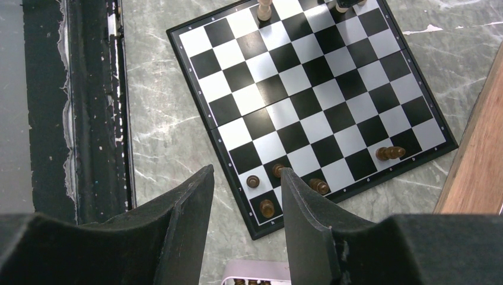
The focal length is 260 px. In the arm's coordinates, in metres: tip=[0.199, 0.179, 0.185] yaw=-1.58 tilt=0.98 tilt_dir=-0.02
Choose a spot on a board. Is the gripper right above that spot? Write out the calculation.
Board: at (311, 92)
Spot straight below the gripper: (249, 171)
Error right in the image ≈ 0.076 m
Error up in the image ≈ 0.099 m
Image right, in the arm's axes = (cos(yaw), sin(yaw)) = (cos(-1.58), sin(-1.58)) = (-0.009, -1.000)
Image up, in the arm's axes = (-sin(yaw), cos(yaw)) = (1.000, -0.009)
Move = error right × image right + error up × image up = 0.076 × (-0.009, -1.000) + 0.099 × (1.000, -0.009) = (0.098, -0.077) m
Goal = tip + move = (0.199, 0.179) + (0.098, -0.077) = (0.297, 0.102) m
Length of the move = √(0.098² + (-0.077)²) = 0.125 m
Lined up (within 0.02 m)? 0.125 ≥ 0.02, so no
